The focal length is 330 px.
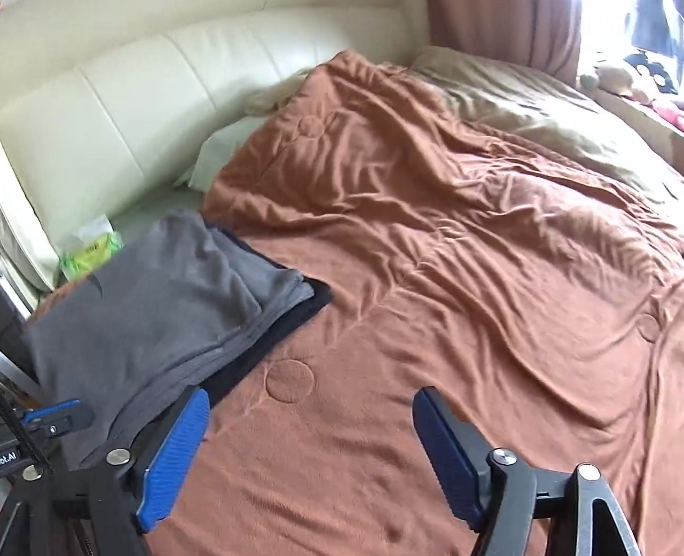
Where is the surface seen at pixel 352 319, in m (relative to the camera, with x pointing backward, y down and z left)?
(-0.362, 0.044, -0.012)

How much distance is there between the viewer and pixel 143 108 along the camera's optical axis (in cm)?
59.1

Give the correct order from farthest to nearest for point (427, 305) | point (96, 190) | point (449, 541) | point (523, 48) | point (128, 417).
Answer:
1. point (523, 48)
2. point (96, 190)
3. point (427, 305)
4. point (128, 417)
5. point (449, 541)

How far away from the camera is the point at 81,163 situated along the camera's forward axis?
20.30 inches

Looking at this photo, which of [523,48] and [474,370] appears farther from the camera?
[523,48]

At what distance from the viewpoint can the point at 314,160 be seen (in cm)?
54.7

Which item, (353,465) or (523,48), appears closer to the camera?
(353,465)

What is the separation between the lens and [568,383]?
28.9 centimetres

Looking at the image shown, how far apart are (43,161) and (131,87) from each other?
0.825ft

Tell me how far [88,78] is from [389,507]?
0.85 m

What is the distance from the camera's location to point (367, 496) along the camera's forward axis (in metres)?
0.21

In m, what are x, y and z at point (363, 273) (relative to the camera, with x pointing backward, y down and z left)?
(-0.425, -0.005, -0.027)

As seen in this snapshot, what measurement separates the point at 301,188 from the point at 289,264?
0.545 ft

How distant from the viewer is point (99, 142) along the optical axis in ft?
1.75

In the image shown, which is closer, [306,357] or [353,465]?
[353,465]

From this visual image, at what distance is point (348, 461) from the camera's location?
23.6 cm

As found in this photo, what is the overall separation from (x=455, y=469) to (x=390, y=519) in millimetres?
169

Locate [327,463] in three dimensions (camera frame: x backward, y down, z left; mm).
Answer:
(-234, 143, 9)

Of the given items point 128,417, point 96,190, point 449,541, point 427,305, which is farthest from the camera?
point 96,190

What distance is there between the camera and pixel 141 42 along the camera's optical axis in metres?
0.53

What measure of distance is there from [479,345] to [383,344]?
0.10 metres

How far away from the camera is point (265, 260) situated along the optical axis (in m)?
0.44

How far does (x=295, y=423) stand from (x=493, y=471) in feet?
0.72
